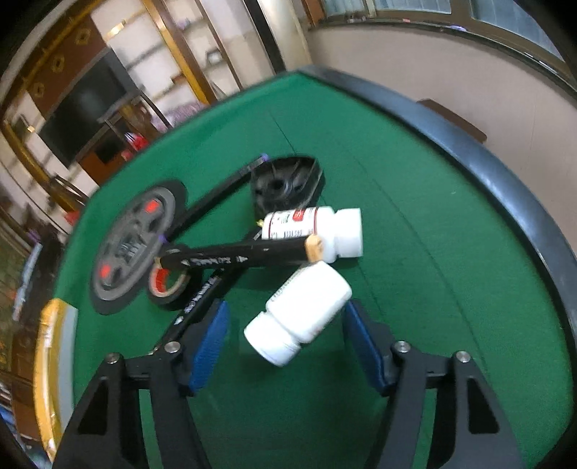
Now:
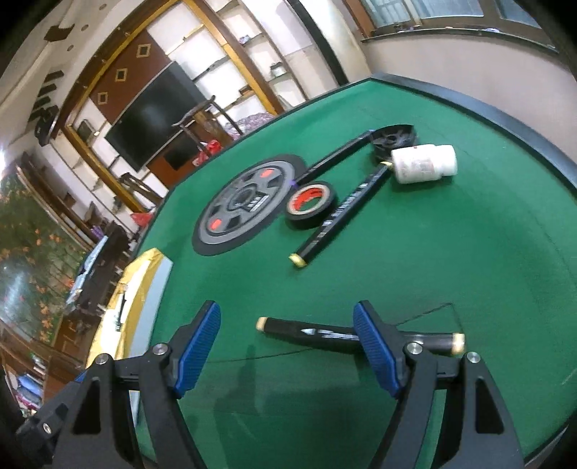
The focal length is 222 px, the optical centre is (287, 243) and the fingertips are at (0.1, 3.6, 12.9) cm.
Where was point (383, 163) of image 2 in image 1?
[259, 225]
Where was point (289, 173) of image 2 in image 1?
[168, 214]
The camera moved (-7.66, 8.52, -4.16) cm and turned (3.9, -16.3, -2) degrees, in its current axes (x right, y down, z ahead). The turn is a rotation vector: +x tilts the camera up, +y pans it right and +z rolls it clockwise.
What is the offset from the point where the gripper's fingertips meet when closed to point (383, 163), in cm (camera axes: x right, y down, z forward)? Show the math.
Match in image 1: (259, 225)
Lens distortion: too large to triangulate
Depth by eye ≈ 21.5 cm
Right of the camera ≈ 10.4 cm
Down from the camera ≈ -8.7 cm
From the fingertips = (right, down, depth) - fingertips = (10.4, -8.7, 21.5) - (0.1, 3.6, 12.9) = (10.3, -12.3, 8.6) cm
Would the fingertips close on that exact spot? no
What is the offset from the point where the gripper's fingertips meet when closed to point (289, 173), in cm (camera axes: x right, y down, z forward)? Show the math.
Match in image 1: (168, 214)
Lens distortion: large, but it has little effect on this depth
With the camera's turn undone = (168, 214) rotated by (-3.9, 16.3, 2) degrees = (241, 229)
Disparity in y = 229 - 173 = 56 px
Pixels from centre = 229 - 243 = -14 px
Depth = (focal length * move down - pixels from centre * move ahead) / disparity = (222 * 8.52 - (-14) * (-4.16)) / 56 = (1891.44 - 58.24) / 56 = 1833.2 / 56 = 32.7 cm
Right of the camera ≈ 0.3 cm
Down from the camera ≈ -10.6 cm
From the fingertips = (right, down, depth) - fingertips = (0.3, -10.6, 32.7) - (0.1, 3.6, 12.9) = (0.2, -14.2, 19.8) cm
Would the fingertips close on that exact spot? no
